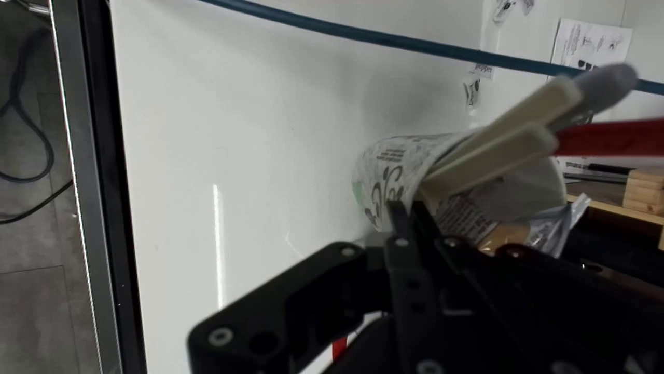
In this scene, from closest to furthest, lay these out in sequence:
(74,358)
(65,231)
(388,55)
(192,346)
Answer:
(192,346)
(388,55)
(65,231)
(74,358)

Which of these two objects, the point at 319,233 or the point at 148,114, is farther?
the point at 319,233

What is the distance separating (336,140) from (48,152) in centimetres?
109.5

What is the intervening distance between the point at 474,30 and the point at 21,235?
1294 mm

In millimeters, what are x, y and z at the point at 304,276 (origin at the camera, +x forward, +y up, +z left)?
(108, -25, 9)

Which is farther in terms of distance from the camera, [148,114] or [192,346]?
[148,114]

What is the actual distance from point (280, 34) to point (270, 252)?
0.19 meters

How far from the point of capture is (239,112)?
31.7 cm

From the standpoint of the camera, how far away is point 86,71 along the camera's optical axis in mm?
304

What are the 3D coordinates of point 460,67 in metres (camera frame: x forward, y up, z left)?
(0.406, 0.129, -0.134)

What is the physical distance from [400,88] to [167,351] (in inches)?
12.86

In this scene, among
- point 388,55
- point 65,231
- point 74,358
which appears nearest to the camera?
point 388,55

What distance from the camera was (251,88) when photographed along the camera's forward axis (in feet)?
1.04

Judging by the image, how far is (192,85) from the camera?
297mm

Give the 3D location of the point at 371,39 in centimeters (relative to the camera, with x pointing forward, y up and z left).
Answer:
(26.1, 10.2, -2.5)

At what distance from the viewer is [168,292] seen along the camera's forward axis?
12.81 inches

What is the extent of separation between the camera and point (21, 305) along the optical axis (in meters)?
1.13

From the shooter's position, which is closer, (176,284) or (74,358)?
(176,284)

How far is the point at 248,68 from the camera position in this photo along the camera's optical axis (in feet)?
1.02

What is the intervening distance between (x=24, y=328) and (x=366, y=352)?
147.1 cm

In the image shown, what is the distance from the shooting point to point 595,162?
519 millimetres

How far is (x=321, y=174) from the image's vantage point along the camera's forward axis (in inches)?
14.30

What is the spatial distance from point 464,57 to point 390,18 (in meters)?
0.12
